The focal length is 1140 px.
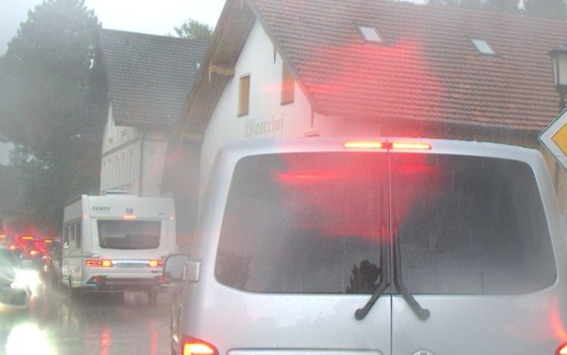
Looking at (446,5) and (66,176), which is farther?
(66,176)

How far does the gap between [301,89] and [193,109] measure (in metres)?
7.97

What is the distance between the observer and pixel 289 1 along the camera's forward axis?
36.2 m

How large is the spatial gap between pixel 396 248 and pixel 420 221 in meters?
0.20

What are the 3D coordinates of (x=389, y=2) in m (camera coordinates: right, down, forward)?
(3.51, -5.50, 37.89)

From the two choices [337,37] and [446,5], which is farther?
[446,5]

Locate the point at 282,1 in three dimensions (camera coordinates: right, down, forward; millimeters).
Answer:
(-18, -5239, 35982)

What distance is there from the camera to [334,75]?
32150 mm

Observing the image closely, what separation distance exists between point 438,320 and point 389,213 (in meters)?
0.48

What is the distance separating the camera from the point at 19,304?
2380 centimetres

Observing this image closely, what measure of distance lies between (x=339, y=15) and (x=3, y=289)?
53.2ft

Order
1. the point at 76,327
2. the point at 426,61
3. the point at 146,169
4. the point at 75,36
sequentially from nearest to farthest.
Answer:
the point at 76,327
the point at 426,61
the point at 146,169
the point at 75,36

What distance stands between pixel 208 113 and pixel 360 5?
291 inches

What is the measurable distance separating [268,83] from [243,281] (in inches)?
1266

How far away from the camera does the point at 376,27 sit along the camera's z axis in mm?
36093

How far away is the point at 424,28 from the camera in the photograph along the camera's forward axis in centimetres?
3685

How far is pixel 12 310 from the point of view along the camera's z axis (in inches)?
933

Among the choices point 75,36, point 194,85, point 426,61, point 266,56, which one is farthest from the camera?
point 75,36

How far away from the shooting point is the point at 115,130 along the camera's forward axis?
63644 mm

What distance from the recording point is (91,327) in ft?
89.9

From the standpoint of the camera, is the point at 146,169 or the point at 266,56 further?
the point at 146,169

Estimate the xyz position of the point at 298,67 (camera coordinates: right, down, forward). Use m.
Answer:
(0.44, -2.94, 32.18)

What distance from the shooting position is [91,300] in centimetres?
2741
